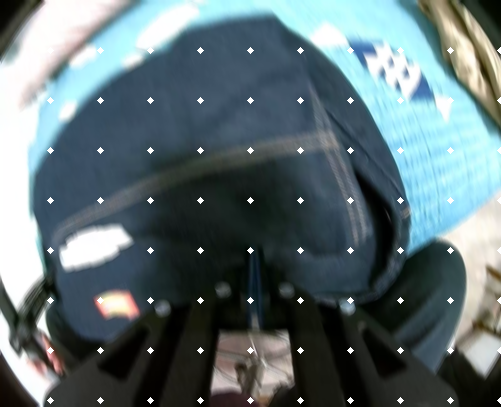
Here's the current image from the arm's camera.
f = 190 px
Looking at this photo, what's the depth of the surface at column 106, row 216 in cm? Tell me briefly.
Depth: 13.4 cm.
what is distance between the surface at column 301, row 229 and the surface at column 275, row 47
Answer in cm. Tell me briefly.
About 13.8 cm.
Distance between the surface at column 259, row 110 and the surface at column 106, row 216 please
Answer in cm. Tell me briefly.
15.2 cm
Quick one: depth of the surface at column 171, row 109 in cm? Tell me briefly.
About 12.3 cm from the camera.
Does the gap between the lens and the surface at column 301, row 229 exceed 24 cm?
no
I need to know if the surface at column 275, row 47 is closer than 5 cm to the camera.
no
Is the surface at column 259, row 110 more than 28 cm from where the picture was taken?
no
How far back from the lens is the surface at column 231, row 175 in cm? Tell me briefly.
Close to 12.1 cm.
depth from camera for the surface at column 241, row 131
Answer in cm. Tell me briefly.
Close to 11.8 cm.
